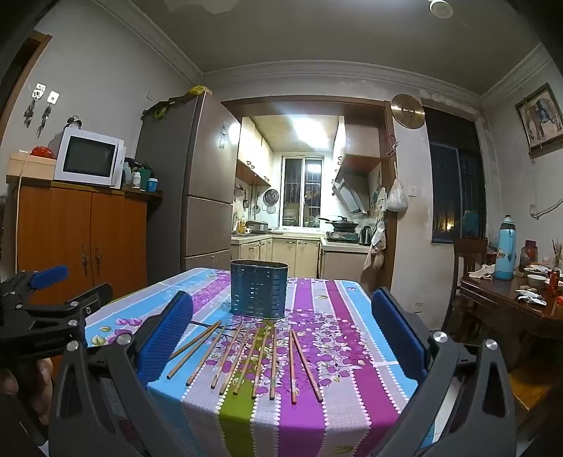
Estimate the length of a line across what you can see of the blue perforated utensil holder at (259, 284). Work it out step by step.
Actual span ≈ 14.0 cm
Edges: (231, 287), (286, 291)
Span in the image = √((286 - 231)² + (291 - 287)²) = 55 px
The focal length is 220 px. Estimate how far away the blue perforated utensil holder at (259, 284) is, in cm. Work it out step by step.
Depth = focal length × actual span / span in the image = 220 × 14.0 / 55 = 56.0 cm
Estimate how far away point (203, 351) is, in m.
0.345
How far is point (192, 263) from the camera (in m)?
1.172
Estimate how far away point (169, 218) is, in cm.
114.5
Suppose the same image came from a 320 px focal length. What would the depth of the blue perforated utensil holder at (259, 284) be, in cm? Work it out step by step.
Depth = focal length × actual span / span in the image = 320 × 14.0 / 55 = 81.5 cm
